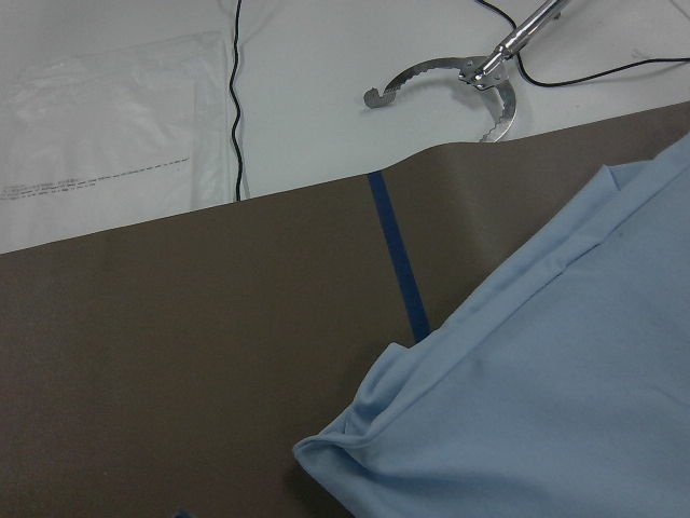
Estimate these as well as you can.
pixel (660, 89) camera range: 51.4 centimetres
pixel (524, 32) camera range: 53.6 centimetres
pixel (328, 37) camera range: 61.9 centimetres
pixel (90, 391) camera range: 29.0 centimetres
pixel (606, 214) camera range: 31.1 centimetres
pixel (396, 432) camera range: 25.4 centimetres
